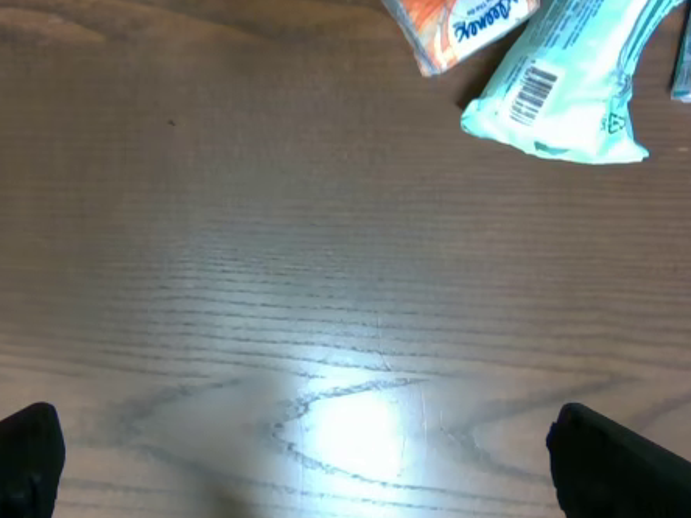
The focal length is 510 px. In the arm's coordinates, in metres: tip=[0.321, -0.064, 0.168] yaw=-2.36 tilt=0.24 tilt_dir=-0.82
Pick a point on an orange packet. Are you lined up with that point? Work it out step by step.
Orange packet: at (453, 13)
Going straight down, the gripper lands at: (297, 247)
Offset right in the picture ≈ 0.063 m
Offset up in the picture ≈ 0.108 m
Picture right, in the arm's axes = (cos(yaw), sin(yaw)) = (cos(-2.36), sin(-2.36)) = (-0.710, -0.704)
Picture up, in the arm's axes = (-sin(yaw), cos(yaw)) = (0.704, -0.710)
Move = offset right × picture right + offset up × picture up = 0.063 × (-0.710, -0.704) + 0.108 × (0.704, -0.710) = (0.031, -0.121) m
Goal = tip + move = (0.321, -0.064) + (0.031, -0.121) = (0.352, -0.185) m
Length of the move = √(0.031² + (-0.121)²) = 0.125 m
Lined up (within 0.02 m)? 0.125 ≥ 0.02, so no
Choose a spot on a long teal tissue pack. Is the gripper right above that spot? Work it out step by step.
Long teal tissue pack: at (571, 69)
Going straight down, the gripper lands at: (297, 247)
Offset right in the picture ≈ 0.114 m
Offset up in the picture ≈ 0.086 m
Picture right, in the arm's axes = (cos(yaw), sin(yaw)) = (cos(-2.36), sin(-2.36)) = (-0.710, -0.704)
Picture up, in the arm's axes = (-sin(yaw), cos(yaw)) = (0.704, -0.710)
Move = offset right × picture right + offset up × picture up = 0.114 × (-0.710, -0.704) + 0.086 × (0.704, -0.710) = (-0.020, -0.141) m
Goal = tip + move = (0.321, -0.064) + (-0.020, -0.141) = (0.301, -0.205) m
Length of the move = √((-0.020)² + (-0.141)²) = 0.142 m
Lined up (within 0.02 m)? 0.142 ≥ 0.02, so no
